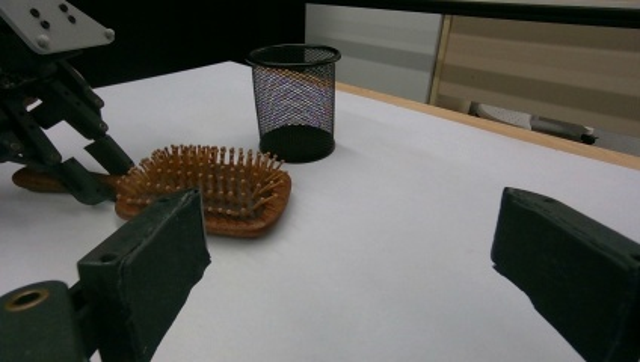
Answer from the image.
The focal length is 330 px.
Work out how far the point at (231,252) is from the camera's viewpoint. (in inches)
Roughly 8.8 in.
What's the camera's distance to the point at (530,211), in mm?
It's roughly 81 mm from the lens.
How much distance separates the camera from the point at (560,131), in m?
Its depth is about 1.799 m.
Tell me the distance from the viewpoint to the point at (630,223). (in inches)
Close to 9.9 in.
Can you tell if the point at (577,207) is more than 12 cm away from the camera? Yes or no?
Yes.
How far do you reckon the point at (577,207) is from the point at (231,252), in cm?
Roughly 27.9 cm.
